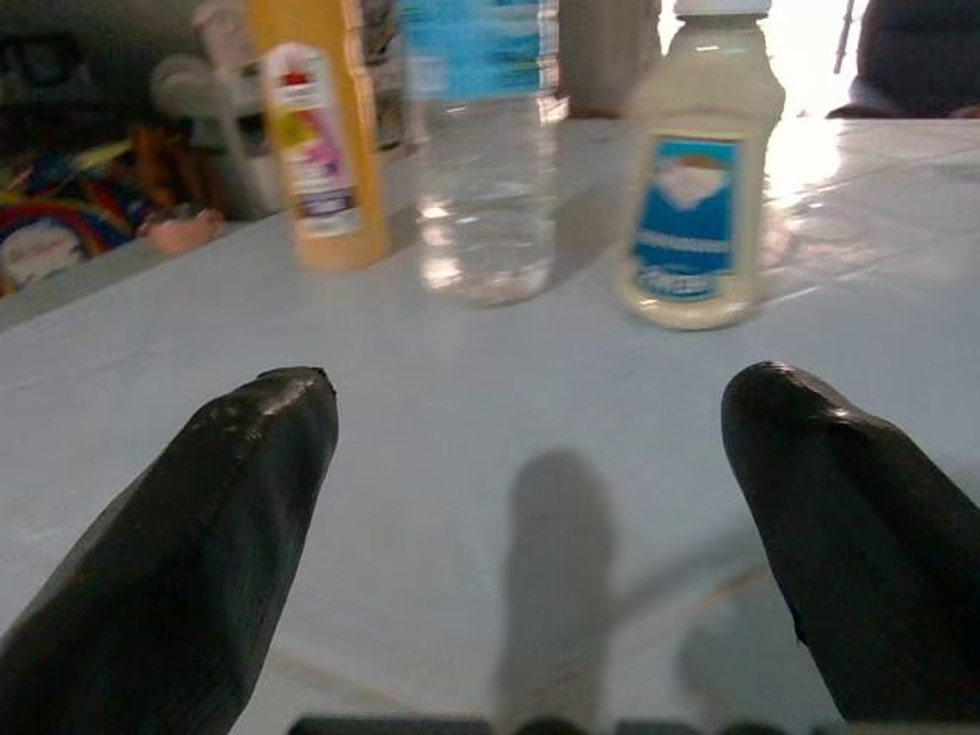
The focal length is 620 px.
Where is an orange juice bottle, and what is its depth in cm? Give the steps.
Pixel: (314, 77)
Edges: (272, 138), (374, 123)
Apparent span = sqrt((374 - 272)^2 + (138 - 123)^2) = 103 px
True span ≈ 5.3 cm
Distance from the camera = focal length * true span / apparent span = 620 * 5.3 / 103 = 31.9 cm
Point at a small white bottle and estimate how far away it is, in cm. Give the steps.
Pixel: (709, 106)
Edges: (644, 157), (763, 168)
Apparent span = sqrt((763 - 644)^2 + (168 - 157)^2) = 120 px
True span ≈ 4.6 cm
Distance from the camera = focal length * true span / apparent span = 620 * 4.6 / 120 = 23.8 cm
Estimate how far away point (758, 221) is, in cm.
24.2
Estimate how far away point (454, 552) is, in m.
0.159
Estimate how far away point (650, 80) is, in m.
0.240
